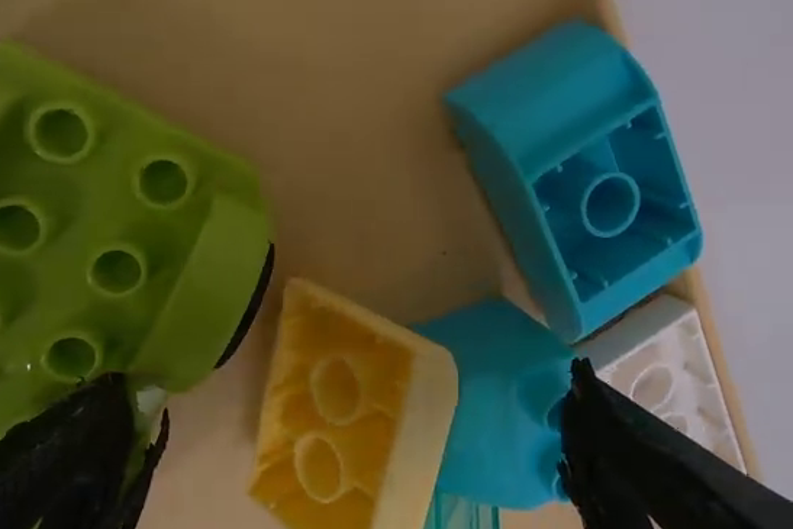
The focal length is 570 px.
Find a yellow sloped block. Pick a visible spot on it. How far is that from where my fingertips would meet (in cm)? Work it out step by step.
Where the fingertips would meet: at (344, 407), depth ≈ 9.5 cm
Yellow sloped block: at (351, 406), depth ≈ 10.6 cm
Ahead = object depth - fingertip depth = 10.6 - 9.5 = 1.1 cm
Right of the fingertips ≈ 0.1 cm
Down from the fingertips ≈ 0.4 cm
Total distance = √(ahead² + right² + down²) = √(1.1² + 0.1² + 0.4²) = 1.2 cm
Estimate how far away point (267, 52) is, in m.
0.11
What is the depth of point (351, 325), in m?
0.11
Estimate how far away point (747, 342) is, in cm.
16.1
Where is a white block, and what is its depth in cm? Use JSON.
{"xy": [670, 378], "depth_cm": 13.9}
